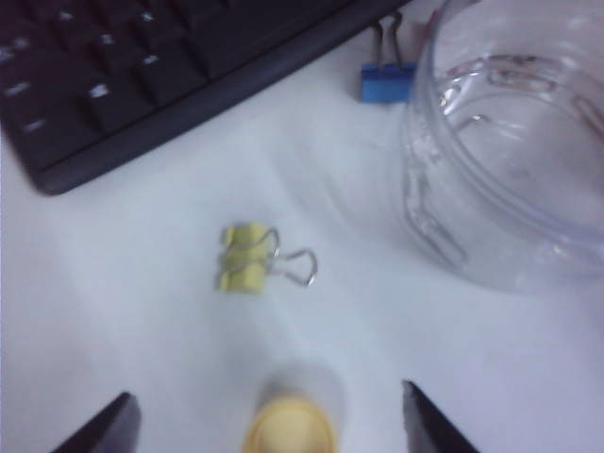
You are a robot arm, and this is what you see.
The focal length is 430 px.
Query: From the camera's view, is it false that the blue clip is to the right of the gripper?
Result: no
Query: For someone standing opposite the camera and facing it, is the flat yellow disc to their right or left of the blue clip?
Result: right
